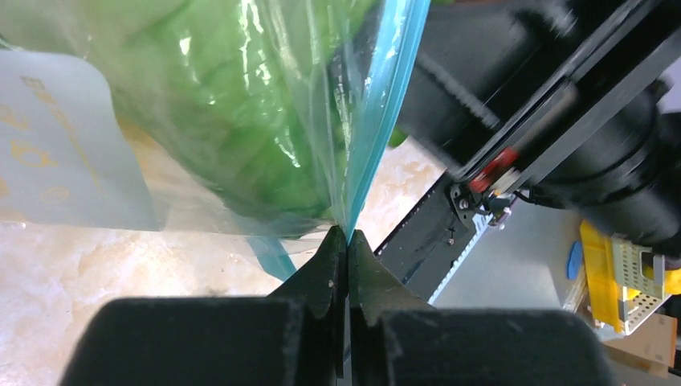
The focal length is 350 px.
Question: What depth would a depth sensor at the camera report for the spot at pixel (546, 104)?
1. 12.4 centimeters
2. 24.8 centimeters
Answer: 1

Question: What depth would a depth sensor at the camera report for the spot at pixel (536, 292)?
1. 330.9 centimeters
2. 67.7 centimeters
3. 195.0 centimeters
4. 114.9 centimeters
Answer: 2

Question: What depth would a depth sensor at the camera report for the spot at pixel (316, 285)?
1. 8.6 centimeters
2. 17.4 centimeters
Answer: 1

Question: What depth would a depth sensor at the camera report for the spot at pixel (239, 256)?
1. 29.2 centimeters
2. 43.3 centimeters
3. 13.3 centimeters
4. 19.7 centimeters
Answer: 1

